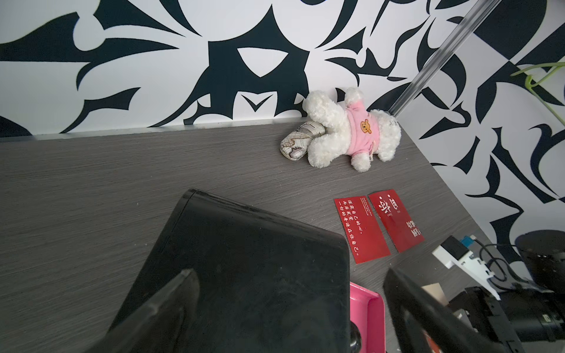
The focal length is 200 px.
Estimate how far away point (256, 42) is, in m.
0.431
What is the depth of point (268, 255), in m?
0.199
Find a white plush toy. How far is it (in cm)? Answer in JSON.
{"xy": [362, 133], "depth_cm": 53.5}
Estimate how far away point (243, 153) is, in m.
0.490
